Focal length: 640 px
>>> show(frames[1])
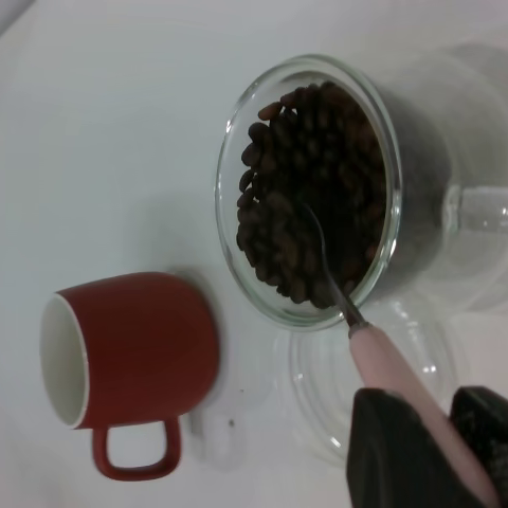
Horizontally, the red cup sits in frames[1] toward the left.
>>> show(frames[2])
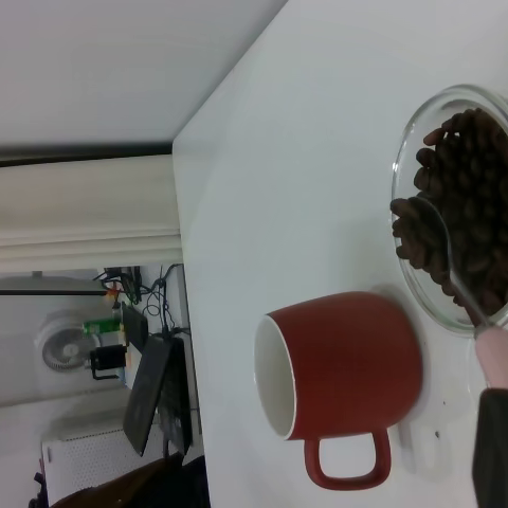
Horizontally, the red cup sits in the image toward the right.
